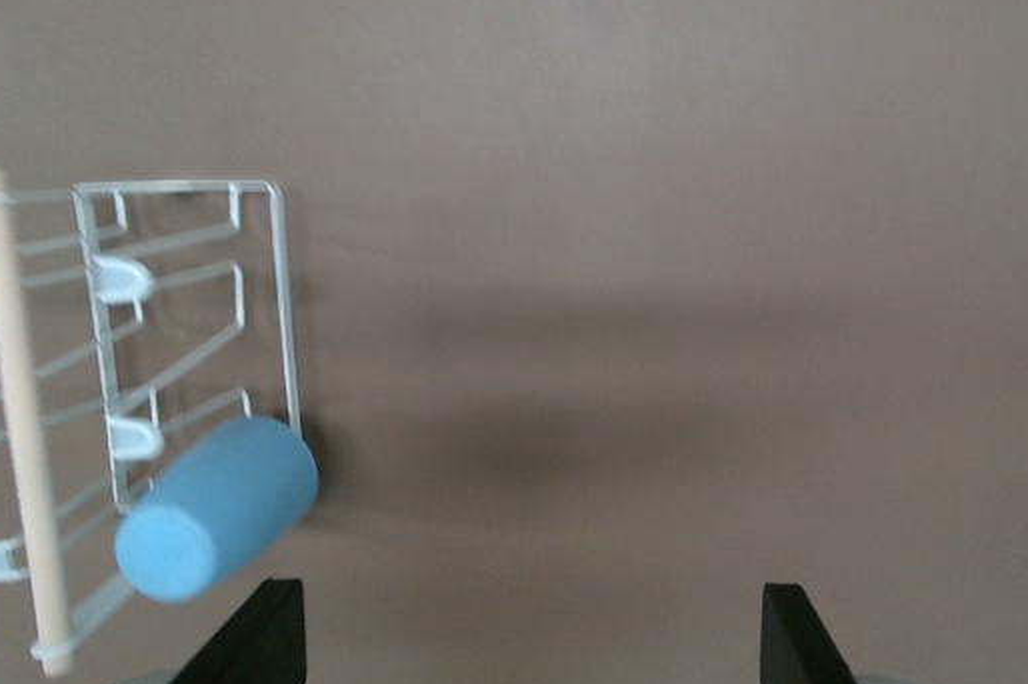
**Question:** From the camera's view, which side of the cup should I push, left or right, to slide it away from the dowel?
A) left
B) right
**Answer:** A

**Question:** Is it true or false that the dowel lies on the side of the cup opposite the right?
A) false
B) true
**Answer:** B

